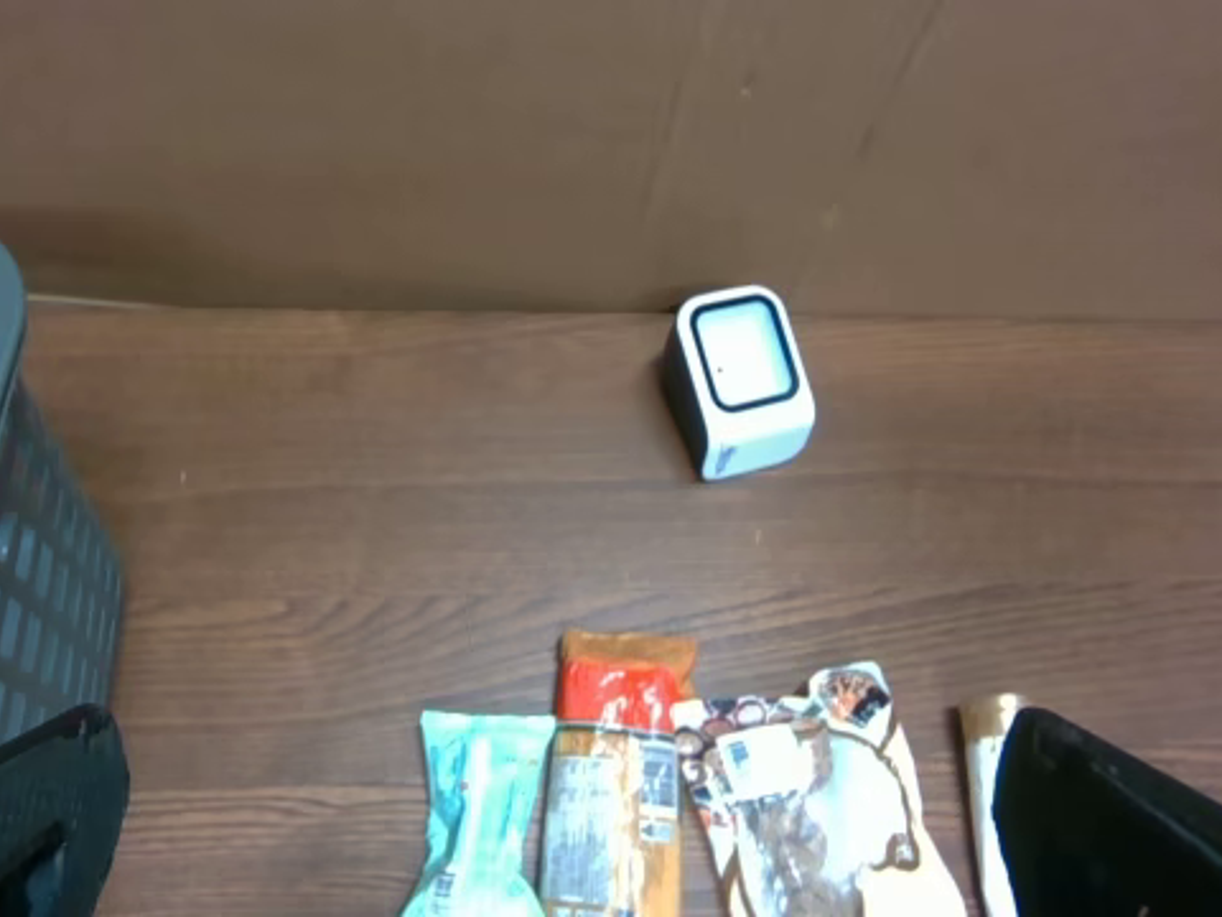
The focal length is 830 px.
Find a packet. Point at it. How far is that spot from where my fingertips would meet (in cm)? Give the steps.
Where the fingertips would meet: at (544, 754), depth ~ 9.5 cm
Packet: at (798, 765), depth ~ 52.4 cm
Forward = object depth - fingertip depth = 52.4 - 9.5 = 42.9 cm
Right of the fingertips ~ 15.7 cm
Down from the fingertips ~ 16.0 cm
Total distance = sqrt(forward**2 + right**2 + down**2) = sqrt(42.9**2 + 15.7**2 + 16.0**2) = 48.4 cm
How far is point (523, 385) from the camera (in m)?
0.677
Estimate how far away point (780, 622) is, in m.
0.601
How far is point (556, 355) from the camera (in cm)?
69.4
